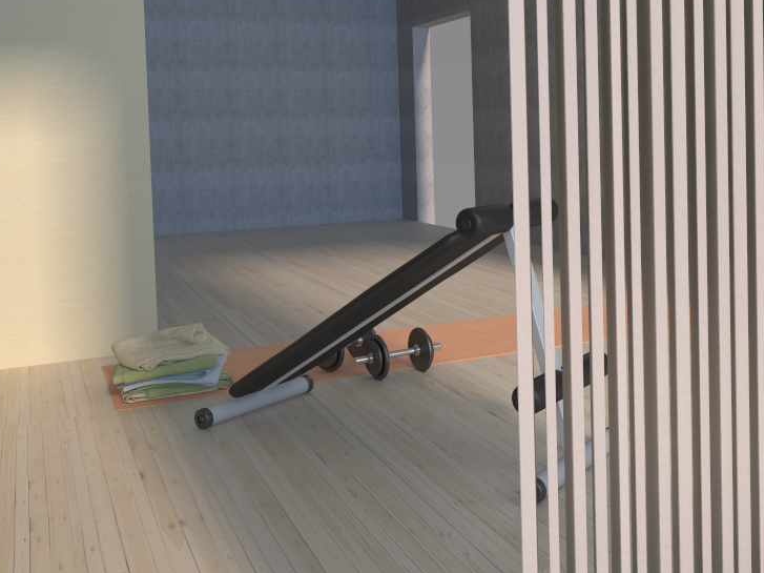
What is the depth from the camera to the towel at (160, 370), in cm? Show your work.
Opposite edges: (112, 375), (217, 356)
Physical span across the line of sight ≈ 40.5 cm
Span in pixels = sqrt((217 - 112)^2 + (375 - 356)^2) = 107 px
Focal length ≈ 930 px
Distance = focal length * physical span / span in pixels = 930 * 40.5 / 107 = 352.0 cm
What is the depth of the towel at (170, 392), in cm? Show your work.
Opposite edges: (123, 396), (229, 381)
Physical span across the line of sight ≈ 41.3 cm
Span in pixels = sqrt((229 - 123)^2 + (396 - 381)^2) = 107 px
Distance = focal length * physical span / span in pixels = 930 * 41.3 / 107 = 359.0 cm
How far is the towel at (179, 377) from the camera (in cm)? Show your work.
Opposite edges: (122, 388), (222, 367)
Physical span across the line of sight ≈ 38.9 cm
Span in pixels = sqrt((222 - 122)^2 + (388 - 367)^2) = 102 px
Distance = focal length * physical span / span in pixels = 930 * 38.9 / 102 = 354.7 cm
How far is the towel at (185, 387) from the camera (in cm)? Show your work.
Opposite edges: (123, 398), (231, 377)
Physical span across the line of sight ≈ 42.7 cm
Span in pixels = sqrt((231 - 123)^2 + (398 - 377)^2) = 110 px
Distance = focal length * physical span / span in pixels = 930 * 42.7 / 110 = 361.0 cm
